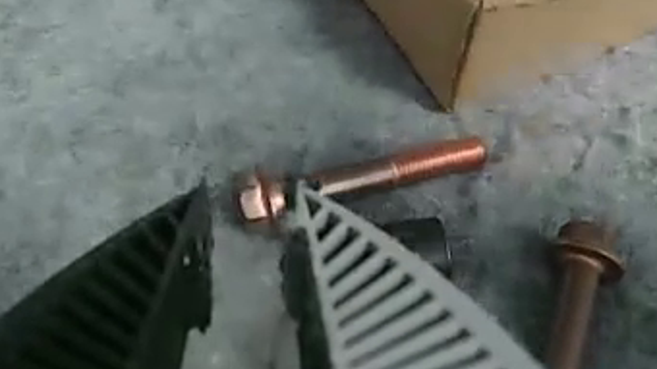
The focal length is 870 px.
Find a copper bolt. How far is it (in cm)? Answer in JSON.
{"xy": [584, 246], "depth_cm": 22.5}
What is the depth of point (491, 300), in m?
0.229
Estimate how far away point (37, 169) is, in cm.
25.6
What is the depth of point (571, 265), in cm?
22.7
